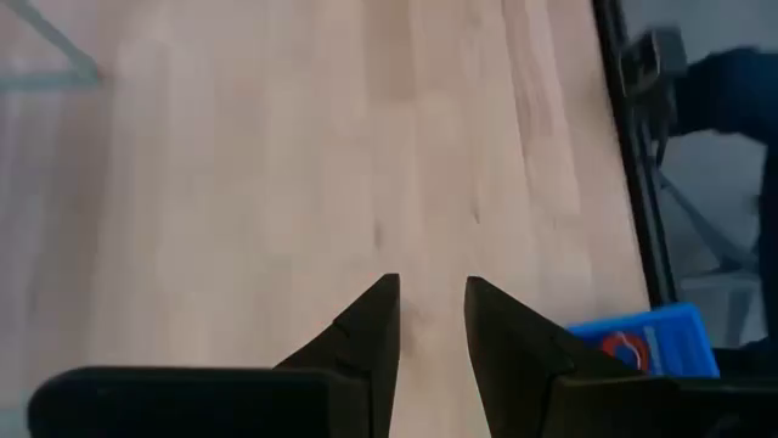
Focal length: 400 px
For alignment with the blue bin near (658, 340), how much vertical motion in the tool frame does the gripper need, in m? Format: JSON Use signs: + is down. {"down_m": 0.154}
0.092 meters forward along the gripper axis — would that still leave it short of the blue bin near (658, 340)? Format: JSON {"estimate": true}
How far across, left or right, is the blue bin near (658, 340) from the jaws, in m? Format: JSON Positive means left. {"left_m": -0.217}
